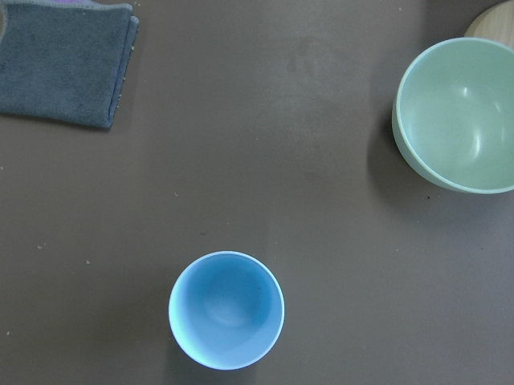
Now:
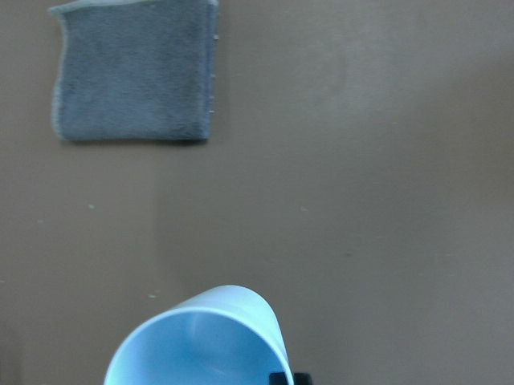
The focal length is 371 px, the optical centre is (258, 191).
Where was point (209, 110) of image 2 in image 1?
[115, 105]
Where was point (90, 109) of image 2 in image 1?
[14, 88]
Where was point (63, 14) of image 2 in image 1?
[6, 5]
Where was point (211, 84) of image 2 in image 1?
[121, 85]
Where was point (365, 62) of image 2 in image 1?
[245, 90]
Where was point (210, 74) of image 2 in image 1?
[121, 77]
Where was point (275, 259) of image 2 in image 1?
[147, 231]
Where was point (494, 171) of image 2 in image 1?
[322, 187]
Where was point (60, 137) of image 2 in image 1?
out of view
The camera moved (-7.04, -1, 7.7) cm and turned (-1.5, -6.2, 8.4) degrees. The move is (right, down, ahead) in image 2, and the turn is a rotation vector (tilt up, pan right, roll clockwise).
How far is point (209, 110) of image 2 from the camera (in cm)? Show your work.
Same point in image 1: (115, 105)
Lens distortion: small
Without the rotation = (115, 105) rotated by (1.5, 6.2, -8.4) degrees = (147, 116)
Shift in x = 147 - 209 = -62 px
Pixels from centre = 147 - 258 = -111 px
Depth = (focal length * move right - pixels from centre * move ahead) / shift = (371 * (-7.04) - (-111) * 7.7) / (-62) = (-2611.84 - (-854.7)) / (-62) = -1757.14 / (-62) = 28.3 cm
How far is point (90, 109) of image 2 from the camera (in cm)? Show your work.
Same point in image 1: (14, 88)
Lens distortion: small
Without the rotation = (14, 88) rotated by (1.5, 6.2, -8.4) degrees = (54, 116)
Shift in x = 54 - 90 = -36 px
Pixels from centre = 54 - 258 = -204 px
Depth = (focal length * move right - pixels from centre * move ahead) / shift = (371 * (-7.04) - (-204) * 7.7) / (-36) = (-2611.84 - (-1570.8)) / (-36) = -1041.04 / (-36) = 28.9 cm
